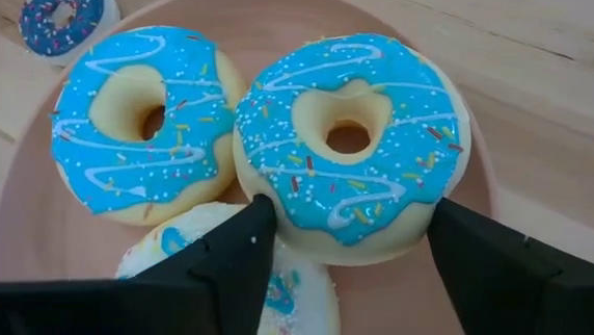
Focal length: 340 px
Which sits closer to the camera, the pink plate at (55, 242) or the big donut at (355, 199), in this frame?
The big donut
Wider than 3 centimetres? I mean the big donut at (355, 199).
Yes
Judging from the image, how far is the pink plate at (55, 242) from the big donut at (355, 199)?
15.2 centimetres
